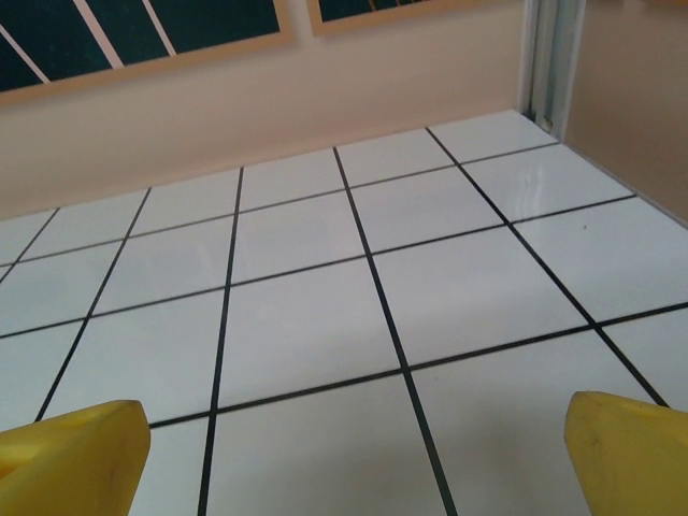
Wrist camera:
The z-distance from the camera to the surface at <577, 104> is 41.4 centimetres.
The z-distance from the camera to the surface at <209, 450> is 19.8 centimetres.
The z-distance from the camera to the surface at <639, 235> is 26.5 centimetres.
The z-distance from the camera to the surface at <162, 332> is 26.8 centimetres.
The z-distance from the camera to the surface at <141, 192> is 44.3 centimetres.
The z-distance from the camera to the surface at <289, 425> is 20.2 centimetres.
